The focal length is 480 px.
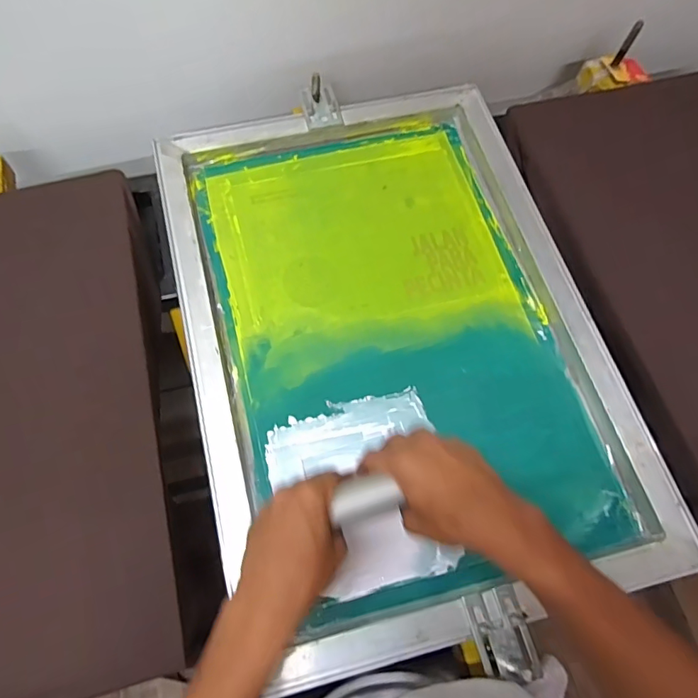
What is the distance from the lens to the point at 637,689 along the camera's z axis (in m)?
0.326

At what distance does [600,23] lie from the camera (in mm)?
926

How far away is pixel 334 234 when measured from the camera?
0.642 metres

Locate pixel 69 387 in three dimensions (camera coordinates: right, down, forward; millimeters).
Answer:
(-341, 47, 567)

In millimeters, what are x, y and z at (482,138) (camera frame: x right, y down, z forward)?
(182, -290, 693)

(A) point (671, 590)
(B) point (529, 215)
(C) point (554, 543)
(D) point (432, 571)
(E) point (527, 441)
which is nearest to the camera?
(C) point (554, 543)

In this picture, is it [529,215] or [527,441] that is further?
[529,215]

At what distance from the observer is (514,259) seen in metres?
0.647

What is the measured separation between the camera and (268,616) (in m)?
0.314

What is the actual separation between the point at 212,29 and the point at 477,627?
837 millimetres

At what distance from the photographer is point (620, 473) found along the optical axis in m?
0.553

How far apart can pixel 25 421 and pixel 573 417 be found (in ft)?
2.028

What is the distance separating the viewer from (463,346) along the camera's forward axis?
1.958 feet

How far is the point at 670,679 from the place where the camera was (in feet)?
1.067

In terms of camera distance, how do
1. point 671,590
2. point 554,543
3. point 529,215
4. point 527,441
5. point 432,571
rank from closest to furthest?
point 554,543
point 432,571
point 527,441
point 529,215
point 671,590

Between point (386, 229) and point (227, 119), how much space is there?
370 millimetres

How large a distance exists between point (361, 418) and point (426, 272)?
212 millimetres

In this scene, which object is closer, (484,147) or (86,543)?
(86,543)

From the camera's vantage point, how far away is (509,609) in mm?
467

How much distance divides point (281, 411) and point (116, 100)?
58.8 centimetres

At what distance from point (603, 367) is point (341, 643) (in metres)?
0.407

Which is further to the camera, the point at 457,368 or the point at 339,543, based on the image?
the point at 457,368

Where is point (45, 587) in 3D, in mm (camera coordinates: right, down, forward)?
(-314, 246, 473)
